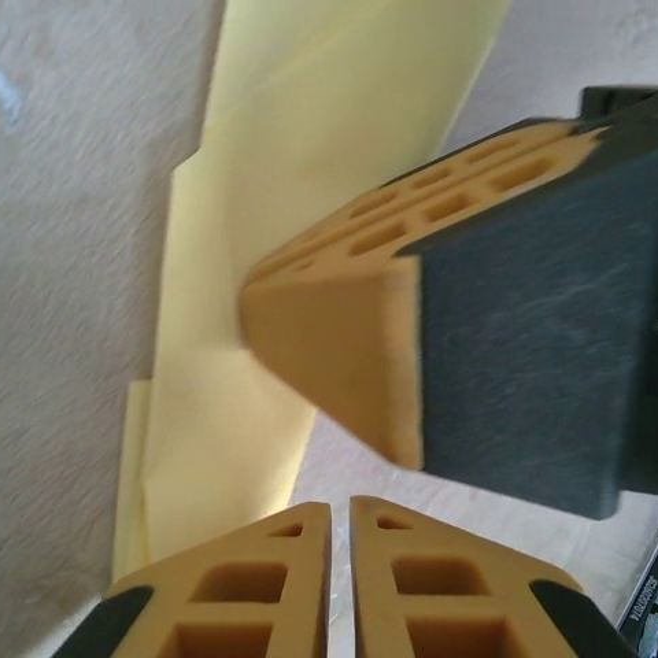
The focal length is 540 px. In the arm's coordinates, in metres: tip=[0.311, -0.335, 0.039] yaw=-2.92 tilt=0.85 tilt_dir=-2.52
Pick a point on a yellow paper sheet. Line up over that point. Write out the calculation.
Yellow paper sheet: pixel (335, 95)
Where the gripper would land: (254, 480)
Gap right in the image: about 0.022 m
Gap up in the image: about 0.078 m
Image right, in the arm's axes = (cos(yaw), sin(yaw)) = (cos(-2.92), sin(-2.92)) = (-0.976, -0.220)
Image up, in the arm's axes = (-sin(yaw), cos(yaw)) = (0.220, -0.976)
Move = gap right * image right + gap up * image up = 0.022 * (-0.976, -0.220) + 0.078 * (0.220, -0.976) = (-0.004, -0.081) m
New position = tip + move = (0.311, -0.335) + (-0.004, -0.081) = (0.307, -0.416) m
Length of the move = sqrt((-0.004)^2 + (-0.081)^2) = 0.081 m
Lined up already (within 0.02 m)? 0.081 >= 0.02, so no
